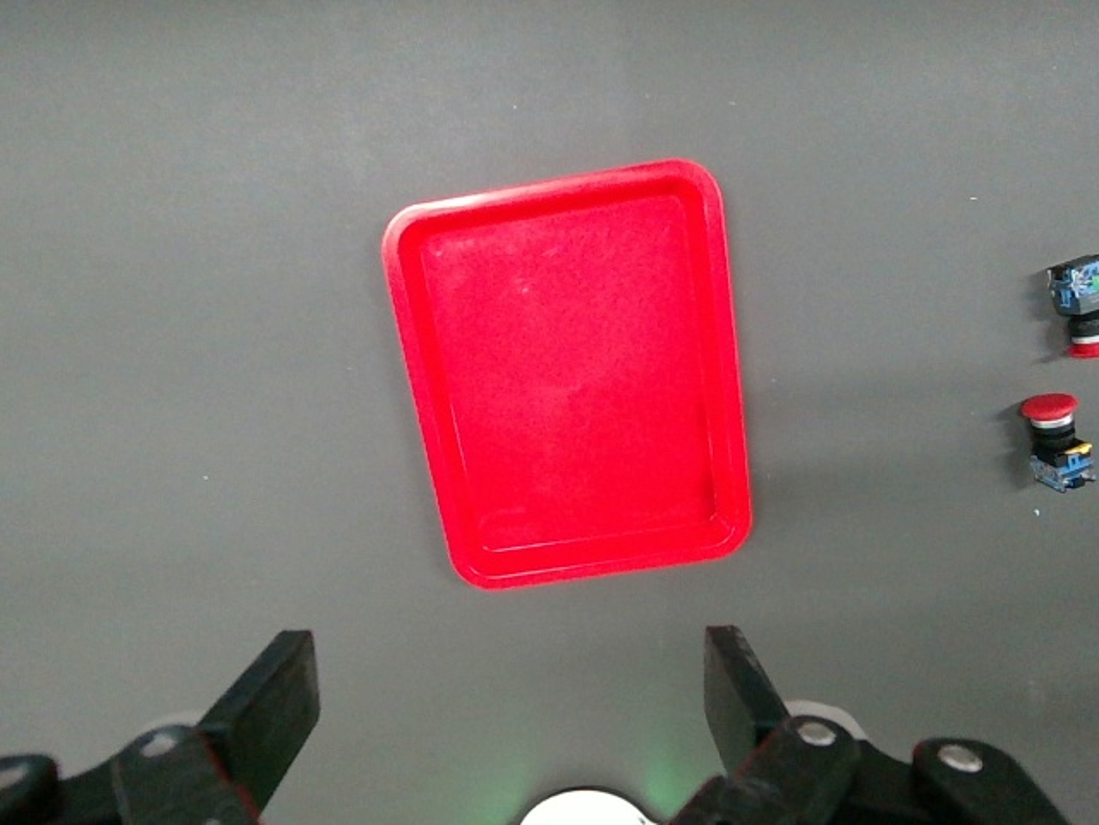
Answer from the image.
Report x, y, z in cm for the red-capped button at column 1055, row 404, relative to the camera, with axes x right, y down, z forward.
(42.3, -1.3, 55.8)
